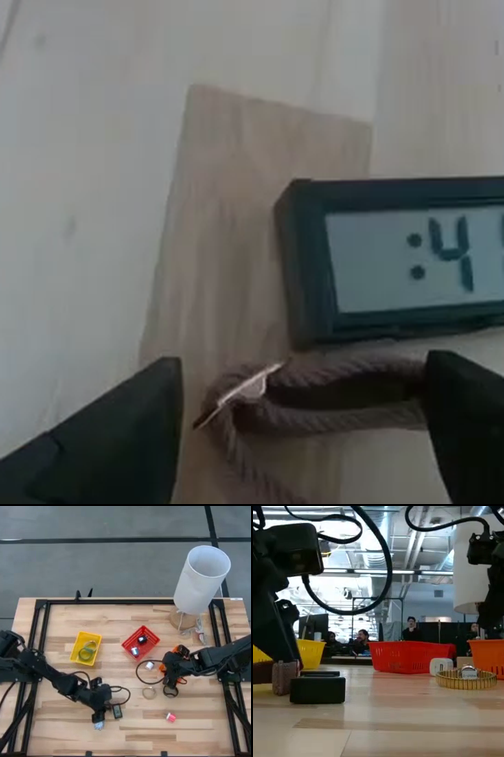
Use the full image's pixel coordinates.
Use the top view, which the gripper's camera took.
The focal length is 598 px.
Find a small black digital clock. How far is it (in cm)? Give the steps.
Location: (427, 258)
Edge pixels: (417, 178), (433, 334)
Apparent size = sqrt((433 - 417)^2 + (334 - 178)^2) = 157 px
Actual size: about 3.4 cm
Depth = focal length * actual size / apparent size = 598 * 3.4 / 157 = 13.0 cm
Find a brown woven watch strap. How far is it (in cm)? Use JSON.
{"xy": [345, 400], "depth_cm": 12.3}
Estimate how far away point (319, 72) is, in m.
0.149
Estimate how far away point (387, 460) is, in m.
0.130
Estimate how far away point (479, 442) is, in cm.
8.6
